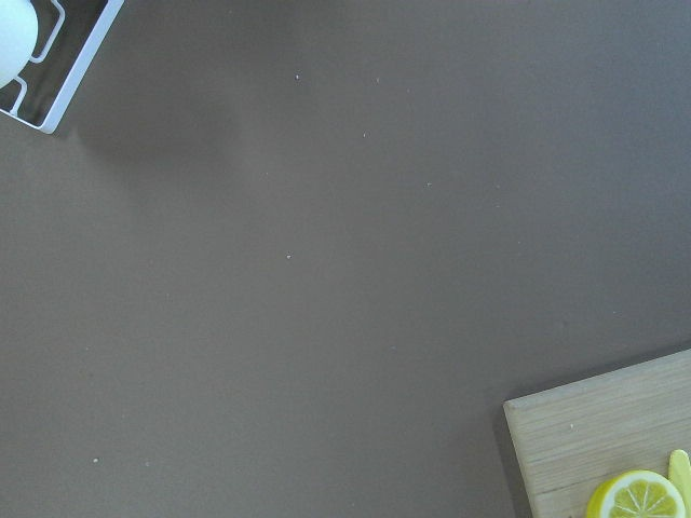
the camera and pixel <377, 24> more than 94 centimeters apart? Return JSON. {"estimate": false}
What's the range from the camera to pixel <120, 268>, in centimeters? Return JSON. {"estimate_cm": 36.9}
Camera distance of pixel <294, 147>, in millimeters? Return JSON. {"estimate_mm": 372}
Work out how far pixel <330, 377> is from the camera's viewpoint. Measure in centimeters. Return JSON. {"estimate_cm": 36.8}
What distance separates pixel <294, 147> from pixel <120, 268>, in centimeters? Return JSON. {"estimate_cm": 15.6}
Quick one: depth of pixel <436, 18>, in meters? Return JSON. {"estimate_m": 0.376}
